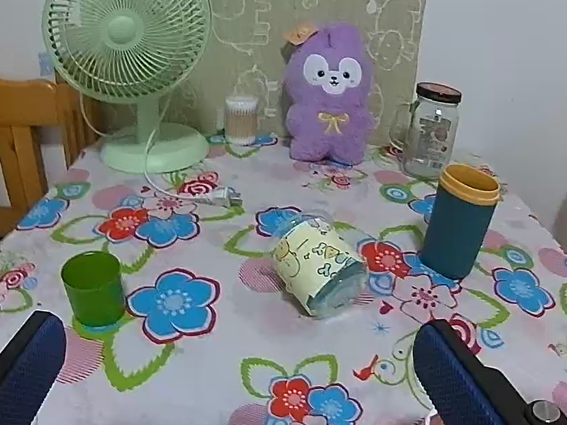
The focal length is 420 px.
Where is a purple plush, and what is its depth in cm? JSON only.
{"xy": [328, 95], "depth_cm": 60.8}
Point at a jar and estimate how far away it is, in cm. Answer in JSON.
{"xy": [429, 128], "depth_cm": 57.4}
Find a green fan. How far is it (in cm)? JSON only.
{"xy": [131, 60], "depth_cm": 48.7}
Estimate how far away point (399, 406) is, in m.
0.268
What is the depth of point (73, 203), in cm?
51.8
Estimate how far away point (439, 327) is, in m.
0.101
